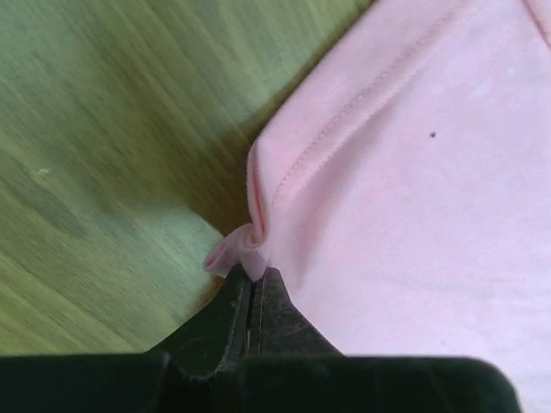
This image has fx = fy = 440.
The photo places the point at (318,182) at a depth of 16.1 cm.
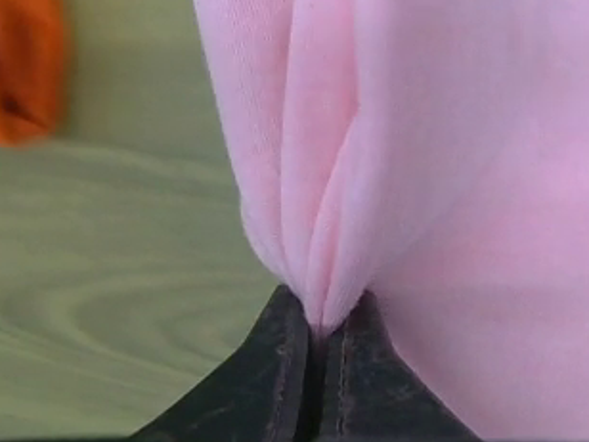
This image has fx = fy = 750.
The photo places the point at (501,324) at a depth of 17.7 cm.
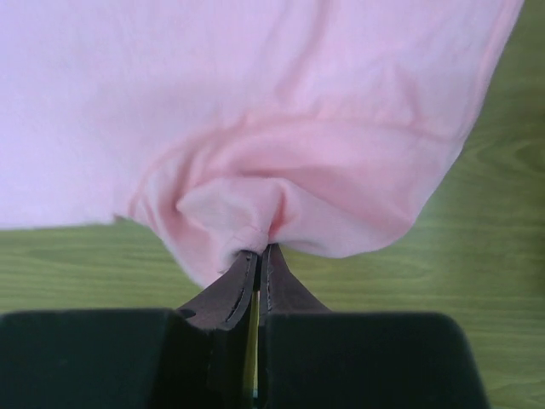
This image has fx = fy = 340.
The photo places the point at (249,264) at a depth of 11.3 cm.
